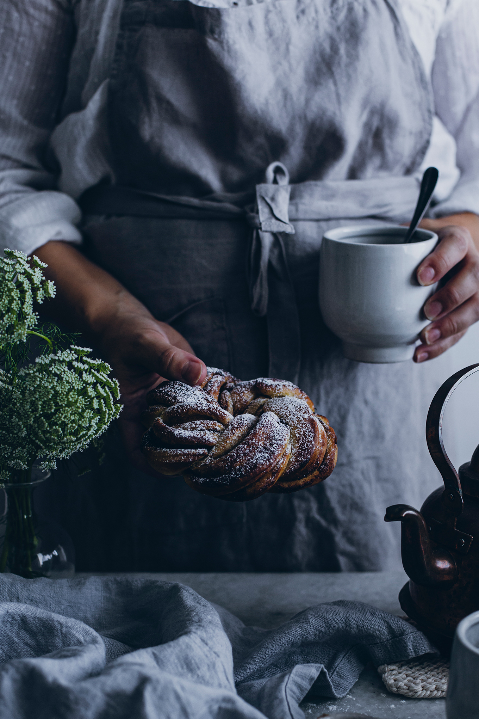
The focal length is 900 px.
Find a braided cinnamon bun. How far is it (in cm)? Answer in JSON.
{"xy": [237, 436], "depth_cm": 52.9}
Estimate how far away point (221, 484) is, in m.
0.512
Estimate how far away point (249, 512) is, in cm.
73.9
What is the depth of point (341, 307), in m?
0.618
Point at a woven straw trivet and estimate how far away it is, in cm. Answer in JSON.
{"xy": [416, 678], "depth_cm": 53.0}
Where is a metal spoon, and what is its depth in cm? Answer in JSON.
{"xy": [422, 201], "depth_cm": 65.1}
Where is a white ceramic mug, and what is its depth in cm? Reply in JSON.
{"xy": [374, 290], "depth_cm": 59.8}
